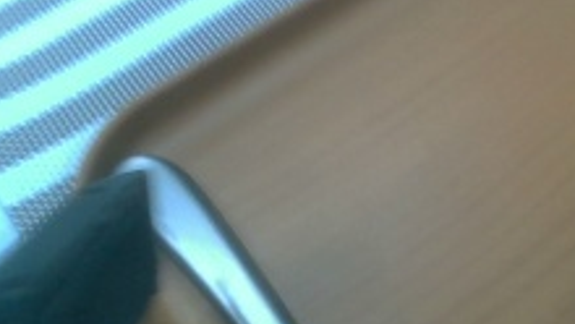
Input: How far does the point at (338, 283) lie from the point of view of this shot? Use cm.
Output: 14.1
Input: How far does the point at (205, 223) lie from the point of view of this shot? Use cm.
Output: 14.6
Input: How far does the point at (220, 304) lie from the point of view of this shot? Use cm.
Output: 13.9
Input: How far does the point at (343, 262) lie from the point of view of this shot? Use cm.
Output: 14.4
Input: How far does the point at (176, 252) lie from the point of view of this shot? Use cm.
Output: 14.5
